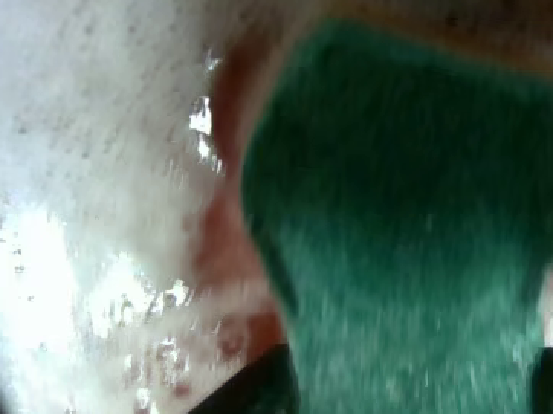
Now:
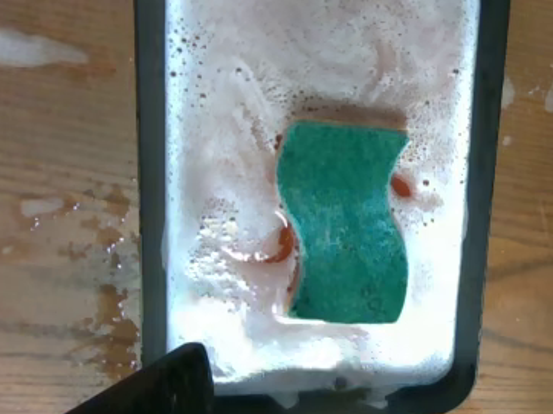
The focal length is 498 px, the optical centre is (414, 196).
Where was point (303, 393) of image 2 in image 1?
out of view
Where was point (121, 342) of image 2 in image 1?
out of view
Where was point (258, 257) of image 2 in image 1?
out of view
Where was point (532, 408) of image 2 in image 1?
out of view
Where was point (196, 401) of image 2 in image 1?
on the gripper
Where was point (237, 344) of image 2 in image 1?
out of view
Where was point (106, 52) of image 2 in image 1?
out of view
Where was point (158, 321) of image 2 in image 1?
out of view
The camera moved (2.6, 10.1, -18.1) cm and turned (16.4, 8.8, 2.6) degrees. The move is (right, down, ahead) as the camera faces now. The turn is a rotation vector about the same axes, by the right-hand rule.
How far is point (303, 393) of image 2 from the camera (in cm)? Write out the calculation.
Match in image 1: out of view, so can't triangulate
Depth ≈ 30.5 cm
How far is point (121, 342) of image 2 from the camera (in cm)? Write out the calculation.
Match in image 1: out of view, so can't triangulate
Depth ≈ 28.8 cm
